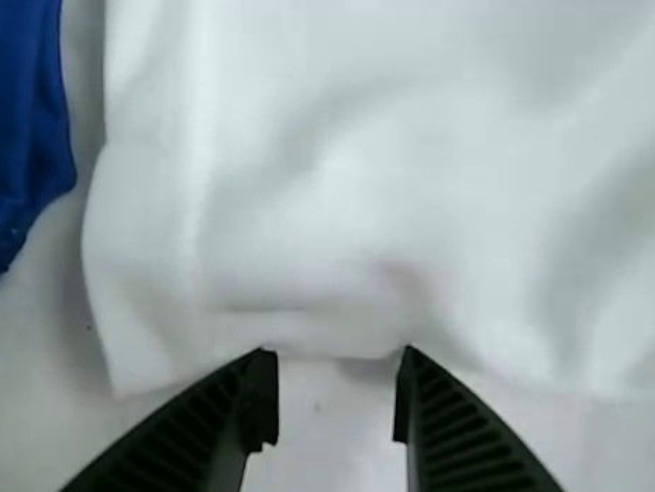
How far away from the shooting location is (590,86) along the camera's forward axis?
0.130 m

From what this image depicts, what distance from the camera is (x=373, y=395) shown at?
0.451 feet

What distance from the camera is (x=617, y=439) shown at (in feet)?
0.445

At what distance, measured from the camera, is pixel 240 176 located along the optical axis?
0.460 ft

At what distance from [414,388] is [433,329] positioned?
0.77 inches

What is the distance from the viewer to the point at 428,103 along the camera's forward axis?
0.456ft

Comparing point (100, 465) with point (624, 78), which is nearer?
point (100, 465)

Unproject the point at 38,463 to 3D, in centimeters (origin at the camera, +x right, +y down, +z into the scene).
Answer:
(-6.7, 5.0, 14.3)

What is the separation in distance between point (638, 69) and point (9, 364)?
0.146 metres

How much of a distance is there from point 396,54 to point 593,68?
0.126ft

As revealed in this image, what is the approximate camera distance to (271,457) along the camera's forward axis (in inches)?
5.53

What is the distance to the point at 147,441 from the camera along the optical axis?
110mm

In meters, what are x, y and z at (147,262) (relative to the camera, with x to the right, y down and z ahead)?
(-0.039, 0.004, 0.135)

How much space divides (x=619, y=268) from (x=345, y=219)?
0.060 metres

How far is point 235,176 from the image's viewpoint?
14.0 centimetres

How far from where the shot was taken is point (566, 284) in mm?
141

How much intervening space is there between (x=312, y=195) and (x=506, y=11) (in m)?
0.052

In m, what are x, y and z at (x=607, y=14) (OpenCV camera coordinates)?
(0.054, -0.044, 0.127)

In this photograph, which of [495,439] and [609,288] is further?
[609,288]

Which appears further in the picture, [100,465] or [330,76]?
[330,76]

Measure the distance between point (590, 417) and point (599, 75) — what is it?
70mm
